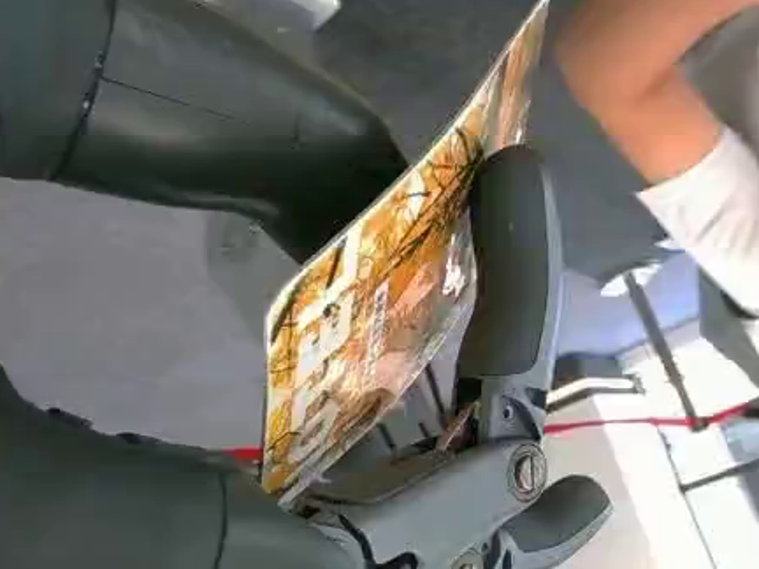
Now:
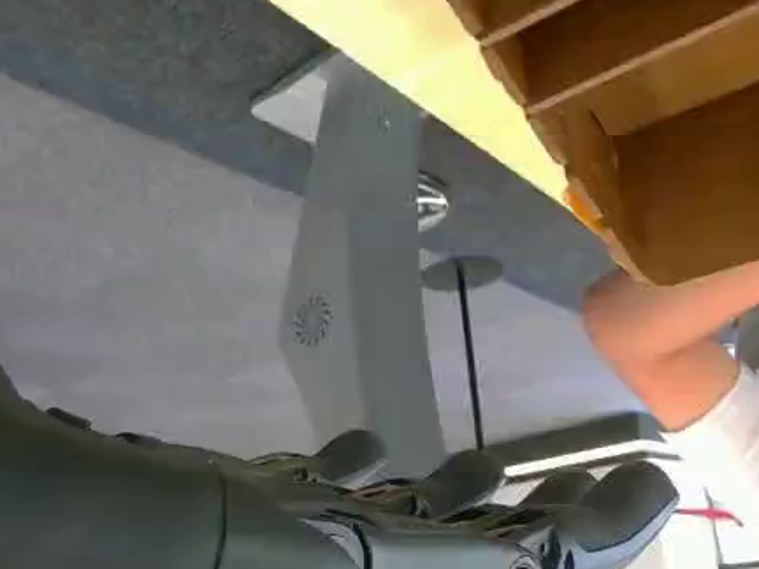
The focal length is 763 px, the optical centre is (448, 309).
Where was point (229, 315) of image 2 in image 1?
[147, 307]
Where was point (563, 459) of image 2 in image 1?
hidden
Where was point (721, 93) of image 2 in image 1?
out of view
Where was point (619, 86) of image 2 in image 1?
out of view
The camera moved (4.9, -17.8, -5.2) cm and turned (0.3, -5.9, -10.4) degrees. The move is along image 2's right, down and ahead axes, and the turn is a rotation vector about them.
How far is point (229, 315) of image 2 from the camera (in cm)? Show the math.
Match in image 1: (147, 307)
Lens distortion: small
Corrected for the turn = (147, 307) rotated by (-0.3, 5.9, 10.4) degrees = (239, 265)
Shift in y = 265 − 315 = -50 px
Pixels from centre = 265 − 309 = -44 px
Depth = (focal length × move down − pixels from centre × move ahead) / shift = (763 × (-17.8) − (-44) × (-5.2)) / (-50) = (-13581.4 − 228.8) / (-50) = -13810.2 / (-50) = 276.2 cm
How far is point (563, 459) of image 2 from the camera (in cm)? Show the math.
Match in image 1: hidden, so can't triangulate
Estimated depth ≈ 537.9 cm
